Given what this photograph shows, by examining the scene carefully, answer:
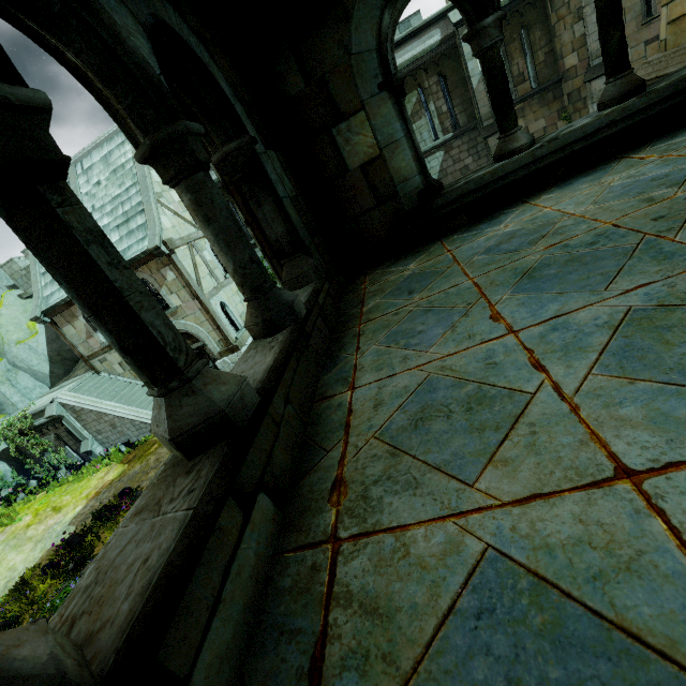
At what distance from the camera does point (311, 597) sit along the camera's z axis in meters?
1.01

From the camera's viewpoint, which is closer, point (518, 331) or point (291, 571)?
point (291, 571)

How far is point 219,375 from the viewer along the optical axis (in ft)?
4.38

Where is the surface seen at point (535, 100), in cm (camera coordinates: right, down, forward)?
(878, -1108, 1565)

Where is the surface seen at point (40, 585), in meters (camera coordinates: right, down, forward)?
(-9.12, 7.31, 10.33)

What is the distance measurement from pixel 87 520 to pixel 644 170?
17992 millimetres

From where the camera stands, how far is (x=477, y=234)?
10.6 ft

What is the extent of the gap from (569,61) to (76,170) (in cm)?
2398

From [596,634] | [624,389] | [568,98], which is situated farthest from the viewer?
[568,98]

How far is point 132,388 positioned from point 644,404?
22.1 metres

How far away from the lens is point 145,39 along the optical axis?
1707 mm

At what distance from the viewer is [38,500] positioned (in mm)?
16125

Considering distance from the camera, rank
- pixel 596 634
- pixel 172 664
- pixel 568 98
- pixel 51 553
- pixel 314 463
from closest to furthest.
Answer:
pixel 596 634
pixel 172 664
pixel 314 463
pixel 51 553
pixel 568 98

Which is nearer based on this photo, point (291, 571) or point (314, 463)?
point (291, 571)

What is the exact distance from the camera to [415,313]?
237 cm

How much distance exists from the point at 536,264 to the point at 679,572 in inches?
71.8

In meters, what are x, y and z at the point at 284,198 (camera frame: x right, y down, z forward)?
(-0.49, -1.22, 2.89)

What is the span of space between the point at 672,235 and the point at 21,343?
93.1 feet

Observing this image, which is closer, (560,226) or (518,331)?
(518,331)

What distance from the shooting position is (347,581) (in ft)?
3.28

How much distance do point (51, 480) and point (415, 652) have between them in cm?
2413

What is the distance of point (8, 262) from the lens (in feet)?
72.3

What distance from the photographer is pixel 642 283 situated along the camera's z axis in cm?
152
